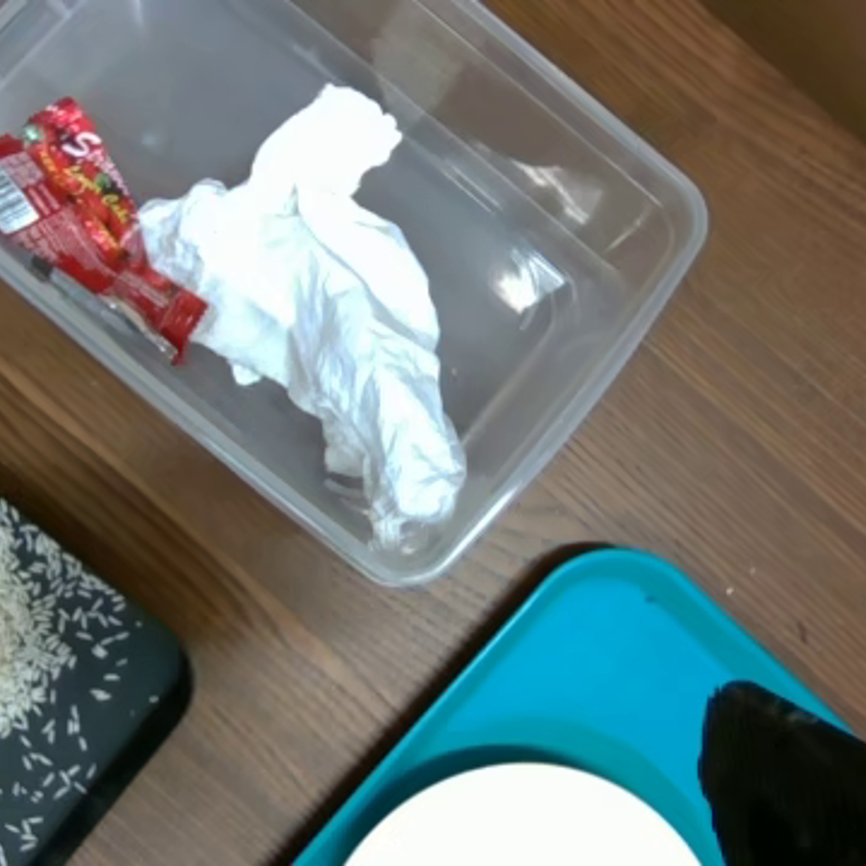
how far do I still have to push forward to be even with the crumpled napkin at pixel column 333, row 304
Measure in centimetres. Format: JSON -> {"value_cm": 24.1}
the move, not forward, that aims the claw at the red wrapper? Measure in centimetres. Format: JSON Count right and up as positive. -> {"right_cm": -11.3, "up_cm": 0.7}
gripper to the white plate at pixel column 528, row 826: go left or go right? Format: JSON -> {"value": "right"}
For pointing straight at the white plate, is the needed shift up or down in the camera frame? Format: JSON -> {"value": "down"}
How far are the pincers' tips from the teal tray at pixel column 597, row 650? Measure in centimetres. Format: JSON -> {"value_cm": 31.3}
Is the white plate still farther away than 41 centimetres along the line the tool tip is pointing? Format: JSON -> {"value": false}
